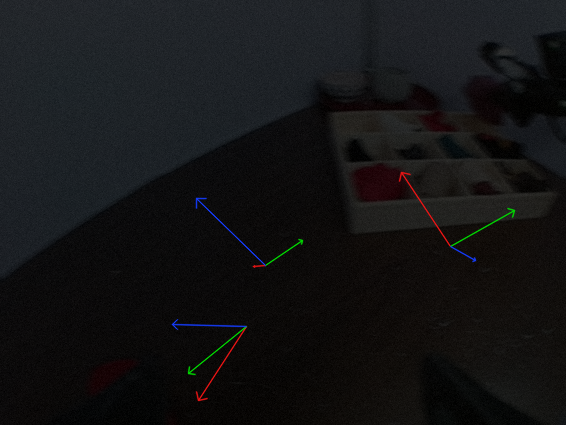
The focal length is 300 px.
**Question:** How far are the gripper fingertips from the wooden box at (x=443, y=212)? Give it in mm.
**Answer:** 341 millimetres

